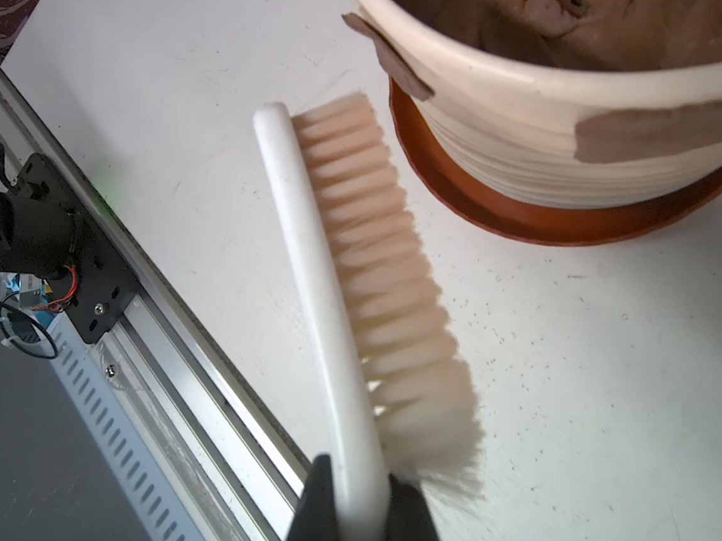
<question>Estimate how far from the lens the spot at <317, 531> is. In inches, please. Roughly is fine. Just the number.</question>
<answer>3</answer>
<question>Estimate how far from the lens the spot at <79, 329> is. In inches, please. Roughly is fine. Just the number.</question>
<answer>15</answer>
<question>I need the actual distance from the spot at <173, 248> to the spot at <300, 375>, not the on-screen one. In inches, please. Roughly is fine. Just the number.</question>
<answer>6</answer>
